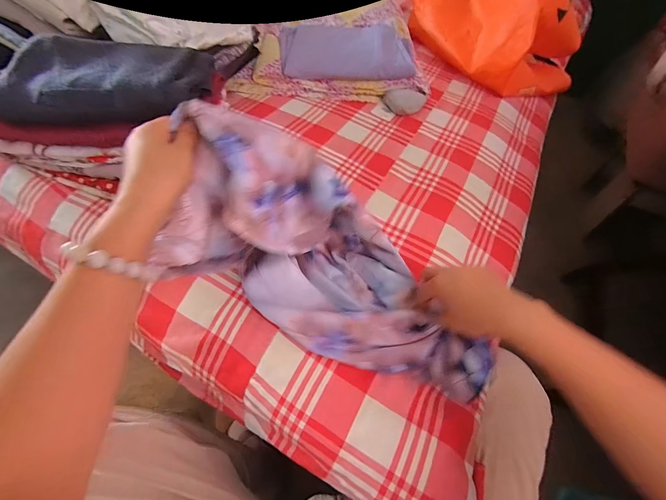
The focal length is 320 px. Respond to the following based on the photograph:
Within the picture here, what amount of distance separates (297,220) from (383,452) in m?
0.279

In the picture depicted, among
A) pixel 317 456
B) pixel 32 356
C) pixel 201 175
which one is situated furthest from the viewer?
pixel 317 456

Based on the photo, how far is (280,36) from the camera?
0.779m

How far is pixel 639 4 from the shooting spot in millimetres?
1328

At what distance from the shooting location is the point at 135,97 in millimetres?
441

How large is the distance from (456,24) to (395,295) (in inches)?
31.39

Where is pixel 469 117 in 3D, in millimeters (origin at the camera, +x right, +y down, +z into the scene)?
(316, -307, 737)

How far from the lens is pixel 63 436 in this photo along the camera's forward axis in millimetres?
225

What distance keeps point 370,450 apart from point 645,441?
241 mm

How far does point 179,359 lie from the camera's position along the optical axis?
43.9cm

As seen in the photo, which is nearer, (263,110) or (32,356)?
(32,356)

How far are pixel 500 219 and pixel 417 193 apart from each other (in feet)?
0.559

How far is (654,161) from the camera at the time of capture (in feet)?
2.980

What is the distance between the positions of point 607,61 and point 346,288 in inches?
73.11

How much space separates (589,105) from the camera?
1516 mm

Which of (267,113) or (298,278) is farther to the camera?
(267,113)

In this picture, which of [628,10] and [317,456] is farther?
[628,10]

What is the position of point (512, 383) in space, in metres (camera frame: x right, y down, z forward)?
(0.259, 0.192, 0.459)

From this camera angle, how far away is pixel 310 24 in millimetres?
835

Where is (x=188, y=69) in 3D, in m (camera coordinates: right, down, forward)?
(-0.234, -0.292, 0.517)

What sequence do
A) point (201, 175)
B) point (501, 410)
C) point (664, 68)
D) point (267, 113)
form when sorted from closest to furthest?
1. point (201, 175)
2. point (501, 410)
3. point (267, 113)
4. point (664, 68)

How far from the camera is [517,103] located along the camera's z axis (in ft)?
2.662
